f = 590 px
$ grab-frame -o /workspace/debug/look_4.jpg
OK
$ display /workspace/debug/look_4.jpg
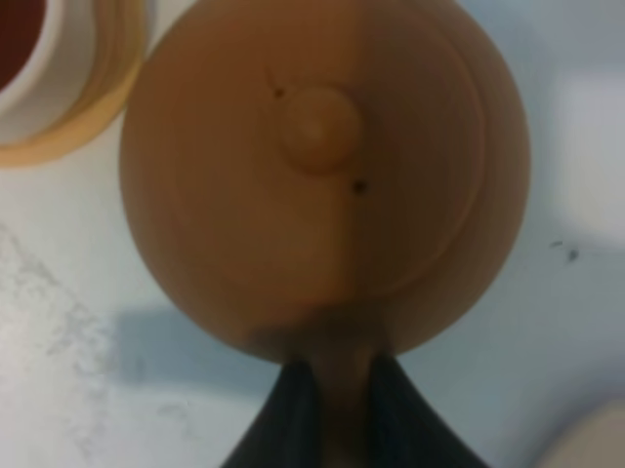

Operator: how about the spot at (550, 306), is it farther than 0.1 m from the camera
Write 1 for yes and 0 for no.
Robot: 1
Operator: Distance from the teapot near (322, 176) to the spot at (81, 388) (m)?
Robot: 0.092 m.
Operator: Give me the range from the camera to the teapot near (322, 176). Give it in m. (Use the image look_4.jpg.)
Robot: 0.136 m.
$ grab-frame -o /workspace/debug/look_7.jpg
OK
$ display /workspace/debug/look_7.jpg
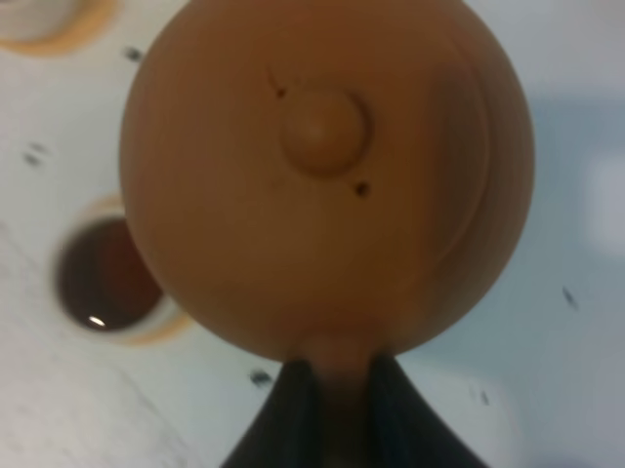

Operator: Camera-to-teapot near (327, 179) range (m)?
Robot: 0.139 m.
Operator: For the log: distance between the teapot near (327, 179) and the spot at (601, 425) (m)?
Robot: 0.237 m.
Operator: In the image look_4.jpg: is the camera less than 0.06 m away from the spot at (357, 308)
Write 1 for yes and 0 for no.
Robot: 0
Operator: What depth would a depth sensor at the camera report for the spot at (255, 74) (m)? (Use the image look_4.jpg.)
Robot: 0.136 m.
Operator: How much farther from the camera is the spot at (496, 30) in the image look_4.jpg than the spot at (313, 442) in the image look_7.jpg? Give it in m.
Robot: 0.079 m.
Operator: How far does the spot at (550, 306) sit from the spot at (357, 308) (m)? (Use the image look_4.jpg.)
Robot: 0.087 m.
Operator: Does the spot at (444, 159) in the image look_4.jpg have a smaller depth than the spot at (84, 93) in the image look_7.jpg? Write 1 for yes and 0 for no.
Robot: 1
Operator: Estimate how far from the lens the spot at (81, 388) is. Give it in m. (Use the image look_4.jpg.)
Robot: 0.166 m.
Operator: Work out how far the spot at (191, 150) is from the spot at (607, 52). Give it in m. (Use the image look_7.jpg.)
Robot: 0.267 m.
